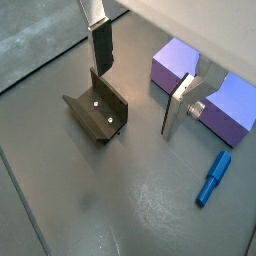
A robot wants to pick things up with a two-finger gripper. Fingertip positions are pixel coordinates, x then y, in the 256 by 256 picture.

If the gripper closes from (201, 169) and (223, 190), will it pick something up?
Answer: Yes

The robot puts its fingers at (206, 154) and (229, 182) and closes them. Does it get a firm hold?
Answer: Yes

